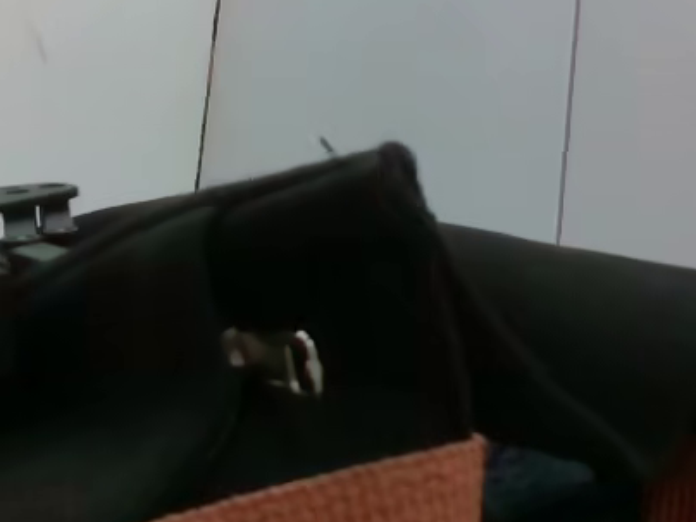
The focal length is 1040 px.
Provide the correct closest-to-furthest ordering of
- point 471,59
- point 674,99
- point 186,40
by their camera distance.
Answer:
point 674,99, point 471,59, point 186,40

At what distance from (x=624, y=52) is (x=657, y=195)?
0.312 feet

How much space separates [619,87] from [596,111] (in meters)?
0.020

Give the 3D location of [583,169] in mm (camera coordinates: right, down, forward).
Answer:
(149, -58, 668)

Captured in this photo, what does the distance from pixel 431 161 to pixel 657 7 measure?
189 millimetres

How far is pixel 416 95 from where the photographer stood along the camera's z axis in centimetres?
77.5

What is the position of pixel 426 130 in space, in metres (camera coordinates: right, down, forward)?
(0.058, -0.096, 0.765)

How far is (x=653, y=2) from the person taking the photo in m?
0.648

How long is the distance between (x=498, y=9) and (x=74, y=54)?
0.364 metres

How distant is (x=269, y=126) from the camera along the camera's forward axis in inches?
35.26

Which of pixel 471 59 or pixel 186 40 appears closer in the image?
pixel 471 59

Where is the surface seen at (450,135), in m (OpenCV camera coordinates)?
(0.073, -0.090, 0.748)

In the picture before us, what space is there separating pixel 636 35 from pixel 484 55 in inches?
4.54

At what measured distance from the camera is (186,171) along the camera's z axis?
0.948m

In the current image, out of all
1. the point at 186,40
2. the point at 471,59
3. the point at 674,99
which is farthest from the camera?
the point at 186,40

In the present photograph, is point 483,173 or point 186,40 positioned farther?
point 186,40

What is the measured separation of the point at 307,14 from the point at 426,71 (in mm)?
156

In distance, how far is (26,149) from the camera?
845 millimetres

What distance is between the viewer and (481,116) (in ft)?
2.392

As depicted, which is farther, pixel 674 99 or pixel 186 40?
pixel 186 40

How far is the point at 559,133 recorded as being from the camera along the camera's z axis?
68.5cm

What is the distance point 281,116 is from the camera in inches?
34.88

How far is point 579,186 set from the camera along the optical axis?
669 mm
